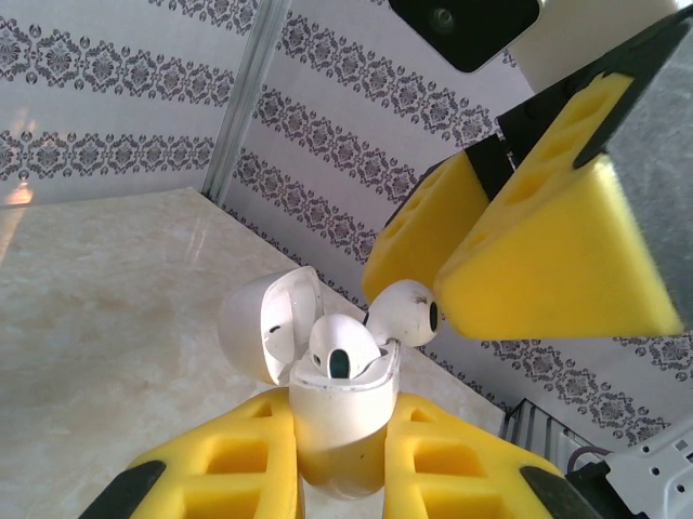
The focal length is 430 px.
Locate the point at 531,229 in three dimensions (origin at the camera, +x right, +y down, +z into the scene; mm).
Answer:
(35, -6, 77)

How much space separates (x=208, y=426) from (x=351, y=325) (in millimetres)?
31

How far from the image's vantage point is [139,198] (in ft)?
2.415

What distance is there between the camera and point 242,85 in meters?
0.810

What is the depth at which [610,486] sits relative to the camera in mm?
367

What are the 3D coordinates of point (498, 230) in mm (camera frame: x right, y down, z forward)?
(31, -6, 82)

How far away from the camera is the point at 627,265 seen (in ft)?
0.236

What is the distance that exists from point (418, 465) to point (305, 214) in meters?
0.781

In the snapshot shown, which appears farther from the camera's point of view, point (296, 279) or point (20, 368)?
point (20, 368)

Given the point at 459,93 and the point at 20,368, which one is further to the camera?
the point at 459,93

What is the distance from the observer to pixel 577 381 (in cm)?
67.2

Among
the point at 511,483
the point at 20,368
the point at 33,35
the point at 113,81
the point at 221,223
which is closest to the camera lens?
the point at 511,483

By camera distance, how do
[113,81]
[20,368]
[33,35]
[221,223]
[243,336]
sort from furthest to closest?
1. [221,223]
2. [113,81]
3. [33,35]
4. [20,368]
5. [243,336]

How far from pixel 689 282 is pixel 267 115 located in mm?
829

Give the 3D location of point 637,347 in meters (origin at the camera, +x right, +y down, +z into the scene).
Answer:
(0.440, 0.125, 0.622)

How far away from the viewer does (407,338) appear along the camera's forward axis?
9.4cm

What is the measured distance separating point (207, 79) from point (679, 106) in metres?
0.792

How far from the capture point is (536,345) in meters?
0.689

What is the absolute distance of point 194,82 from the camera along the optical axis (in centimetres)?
72.9

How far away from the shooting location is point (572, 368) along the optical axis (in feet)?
2.202

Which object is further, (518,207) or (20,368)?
(20,368)

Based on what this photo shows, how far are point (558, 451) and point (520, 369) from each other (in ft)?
0.436

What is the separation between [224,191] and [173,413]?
58.1 cm
